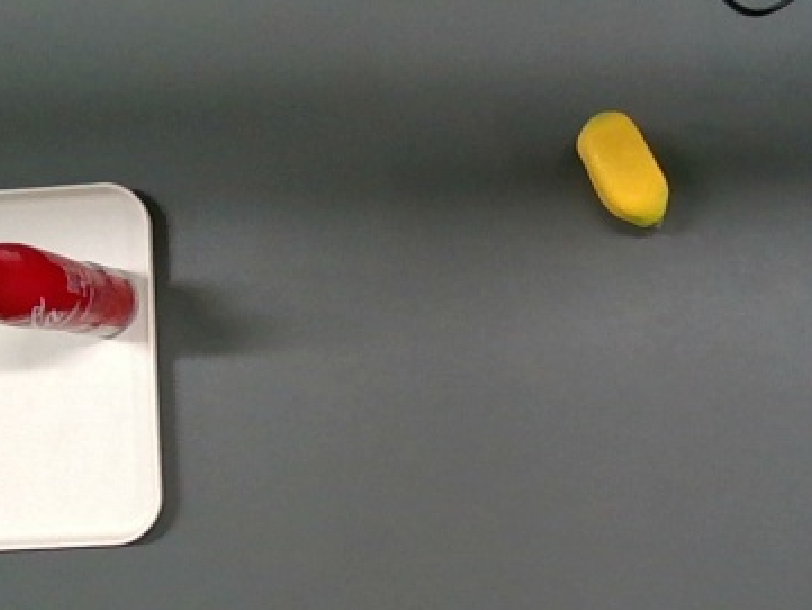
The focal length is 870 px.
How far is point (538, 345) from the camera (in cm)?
63.3
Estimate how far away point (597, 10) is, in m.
0.64
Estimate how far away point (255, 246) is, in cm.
64.2
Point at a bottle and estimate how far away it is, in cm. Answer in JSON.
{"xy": [14, 284], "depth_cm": 51.5}
